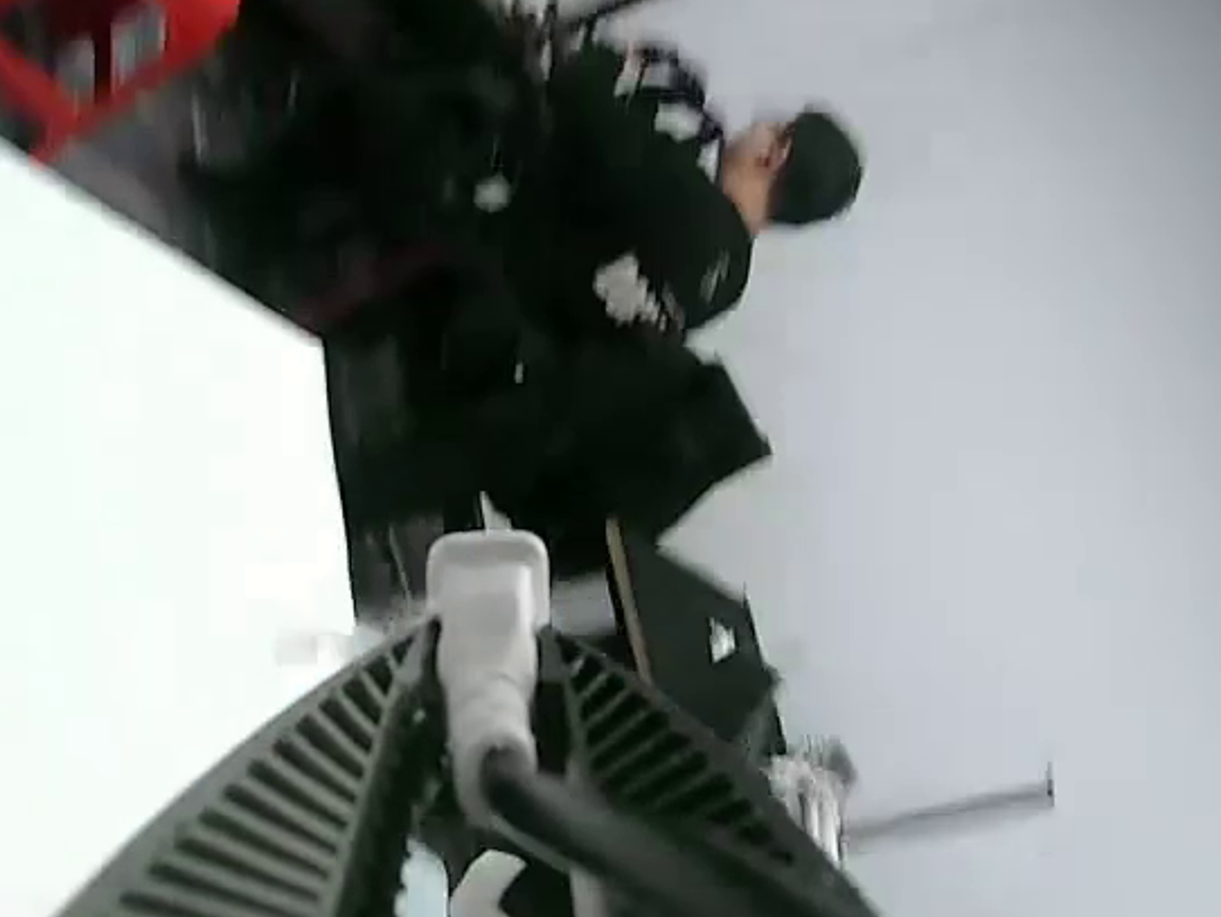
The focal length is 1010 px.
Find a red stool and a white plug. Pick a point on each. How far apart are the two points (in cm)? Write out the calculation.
Red stool: pixel (61, 5), depth ≈ 152.4 cm
White plug: pixel (489, 602), depth ≈ 12.1 cm
Difference across the image ≈ 98.4 cm
Depth difference = 152.4 - 12.1 = 140.3 cm
Total distance = √(difference across the image² + depth difference²) = √(98.4² + 140.3²) = 171.4 cm
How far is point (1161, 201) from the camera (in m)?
2.368
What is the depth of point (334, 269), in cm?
201.7
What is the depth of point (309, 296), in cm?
200.4
